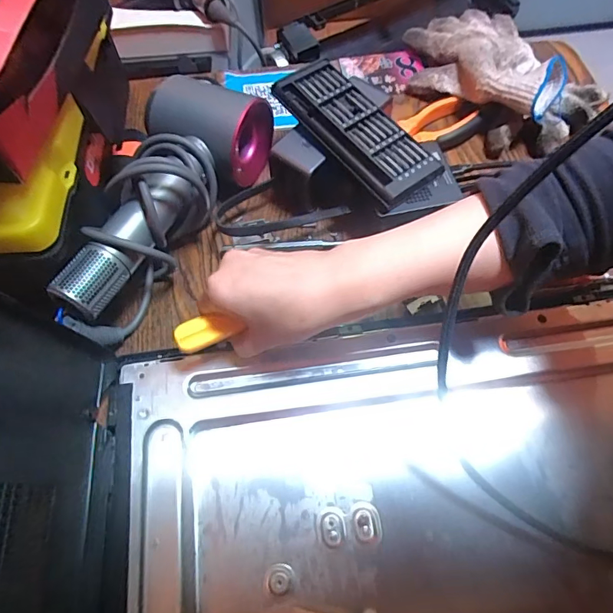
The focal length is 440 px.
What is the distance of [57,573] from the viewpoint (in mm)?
269

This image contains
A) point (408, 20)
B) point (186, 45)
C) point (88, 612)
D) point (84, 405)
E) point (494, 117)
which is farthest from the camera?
point (408, 20)

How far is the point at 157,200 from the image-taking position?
34.9cm

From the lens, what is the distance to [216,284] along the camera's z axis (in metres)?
0.273

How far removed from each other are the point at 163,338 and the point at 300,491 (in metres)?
0.164

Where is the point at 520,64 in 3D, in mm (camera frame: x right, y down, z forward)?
(217, -245, 446)

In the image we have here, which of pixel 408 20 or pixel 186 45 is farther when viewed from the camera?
pixel 408 20

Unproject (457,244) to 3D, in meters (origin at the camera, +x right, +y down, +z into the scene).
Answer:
(0.084, -0.035, 0.247)

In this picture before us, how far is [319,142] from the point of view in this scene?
1.231 feet

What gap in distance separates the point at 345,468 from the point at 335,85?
0.319 meters

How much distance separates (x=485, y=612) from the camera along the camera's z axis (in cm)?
26.6

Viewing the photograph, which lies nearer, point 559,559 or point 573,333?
point 559,559

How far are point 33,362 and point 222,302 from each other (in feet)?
0.426

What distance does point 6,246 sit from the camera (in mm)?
280

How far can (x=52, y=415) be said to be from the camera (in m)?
0.292

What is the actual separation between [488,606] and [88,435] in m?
0.282

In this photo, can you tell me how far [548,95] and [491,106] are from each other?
50 mm

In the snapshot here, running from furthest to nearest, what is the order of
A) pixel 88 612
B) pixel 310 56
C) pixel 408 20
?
1. pixel 408 20
2. pixel 310 56
3. pixel 88 612

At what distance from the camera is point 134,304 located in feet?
1.207

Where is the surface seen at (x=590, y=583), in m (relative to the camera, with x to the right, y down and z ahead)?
(0.174, 0.169, 0.269)

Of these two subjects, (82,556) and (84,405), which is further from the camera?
(84,405)

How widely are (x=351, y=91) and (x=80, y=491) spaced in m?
0.376

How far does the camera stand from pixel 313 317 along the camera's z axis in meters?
0.266
